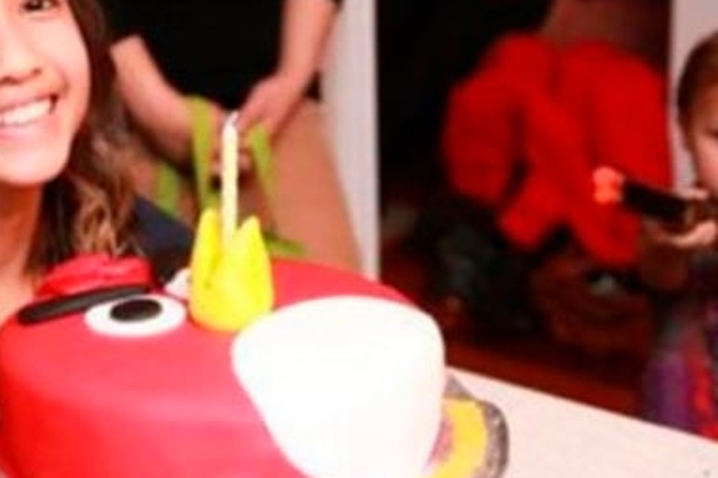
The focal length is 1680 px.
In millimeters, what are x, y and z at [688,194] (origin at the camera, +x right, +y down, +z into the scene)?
(335, -46, 1737)

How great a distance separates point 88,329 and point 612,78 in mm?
2496

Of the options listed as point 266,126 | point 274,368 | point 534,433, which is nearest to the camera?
point 274,368

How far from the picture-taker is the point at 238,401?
86cm

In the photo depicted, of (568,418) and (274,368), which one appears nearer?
(274,368)

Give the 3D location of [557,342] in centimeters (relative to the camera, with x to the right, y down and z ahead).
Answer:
(40, 21, 340)

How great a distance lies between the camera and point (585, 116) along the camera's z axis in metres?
3.34

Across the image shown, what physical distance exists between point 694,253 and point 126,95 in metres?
0.70

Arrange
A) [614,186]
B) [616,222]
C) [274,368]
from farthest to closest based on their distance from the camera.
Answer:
[616,222], [614,186], [274,368]

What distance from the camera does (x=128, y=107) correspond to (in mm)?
2028

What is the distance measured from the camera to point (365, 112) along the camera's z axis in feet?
8.87

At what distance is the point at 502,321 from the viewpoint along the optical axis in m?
3.43

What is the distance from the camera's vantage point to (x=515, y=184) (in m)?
3.45

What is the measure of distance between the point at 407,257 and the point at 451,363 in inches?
22.6

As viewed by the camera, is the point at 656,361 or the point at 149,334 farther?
the point at 656,361

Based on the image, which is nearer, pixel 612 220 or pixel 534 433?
pixel 534 433

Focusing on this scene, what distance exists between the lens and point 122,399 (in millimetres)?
863

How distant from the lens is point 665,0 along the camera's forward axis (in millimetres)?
3681

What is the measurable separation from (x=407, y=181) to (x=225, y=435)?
319 centimetres

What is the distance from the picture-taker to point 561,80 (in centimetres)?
341

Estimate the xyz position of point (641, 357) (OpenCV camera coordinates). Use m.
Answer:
(0.54, 0.23, 3.27)

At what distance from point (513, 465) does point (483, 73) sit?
230 cm

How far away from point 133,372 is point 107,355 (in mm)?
25
